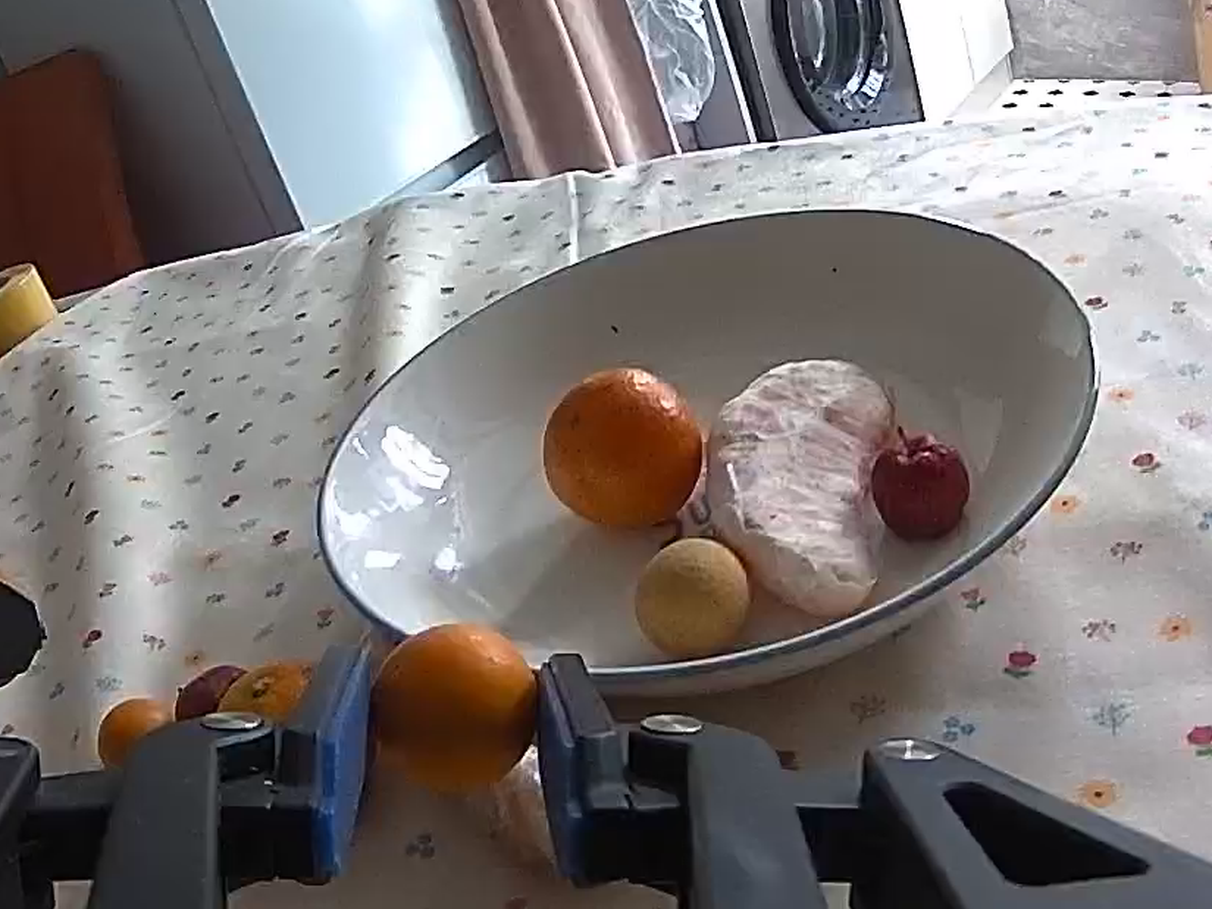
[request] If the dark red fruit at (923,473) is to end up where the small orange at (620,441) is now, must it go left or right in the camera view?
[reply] left
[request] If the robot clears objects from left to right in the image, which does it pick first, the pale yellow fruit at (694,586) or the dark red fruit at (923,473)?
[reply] the pale yellow fruit
